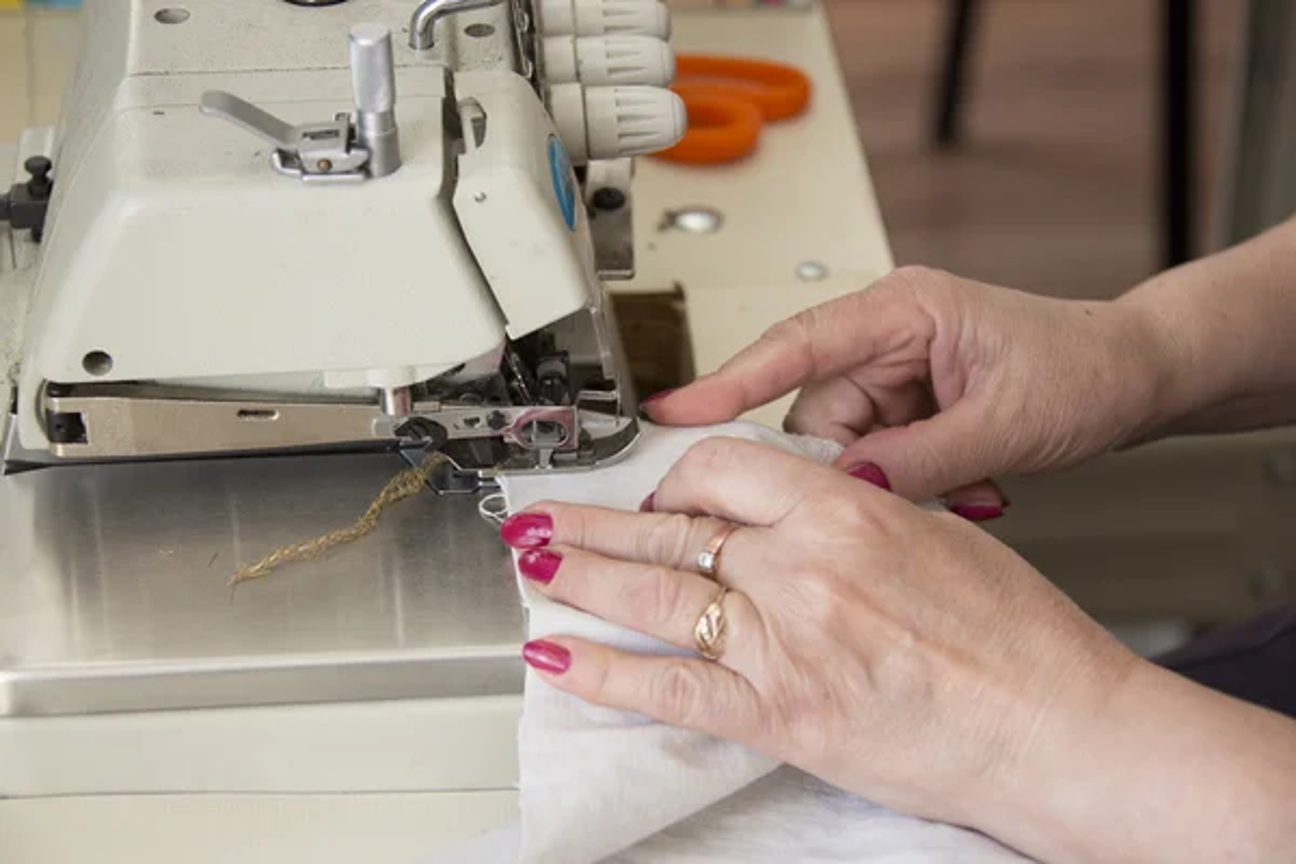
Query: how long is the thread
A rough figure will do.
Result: 64 millimetres
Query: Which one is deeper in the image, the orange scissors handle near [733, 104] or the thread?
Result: the orange scissors handle
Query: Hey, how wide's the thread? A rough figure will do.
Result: 4 millimetres
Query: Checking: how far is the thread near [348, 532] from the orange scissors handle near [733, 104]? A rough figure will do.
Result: 290 millimetres
